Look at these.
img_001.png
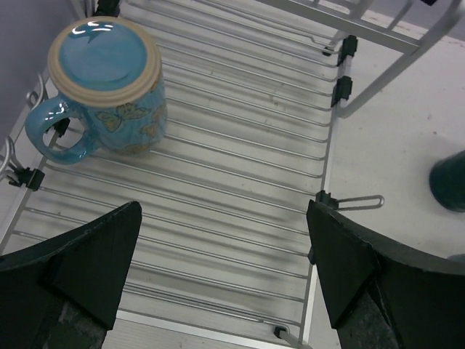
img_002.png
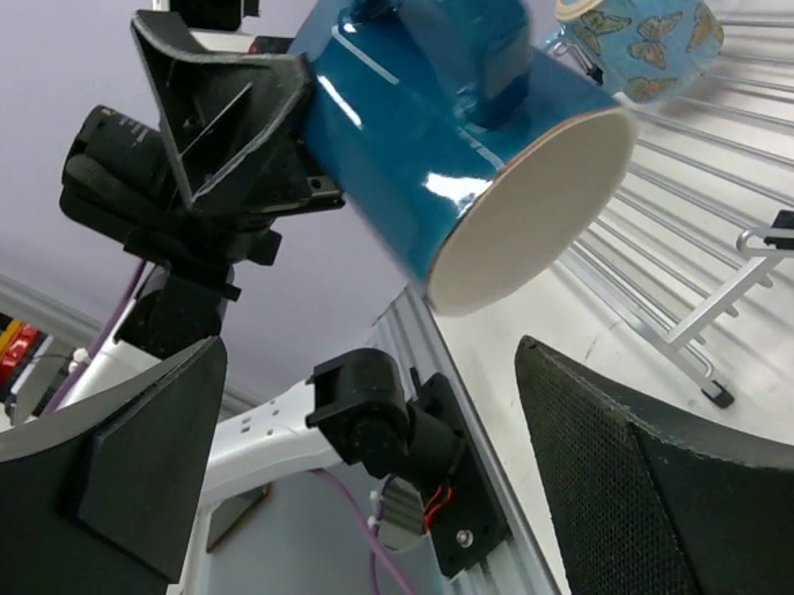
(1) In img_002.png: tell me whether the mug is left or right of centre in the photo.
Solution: Right.
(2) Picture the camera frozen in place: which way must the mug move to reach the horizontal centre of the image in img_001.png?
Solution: Right.
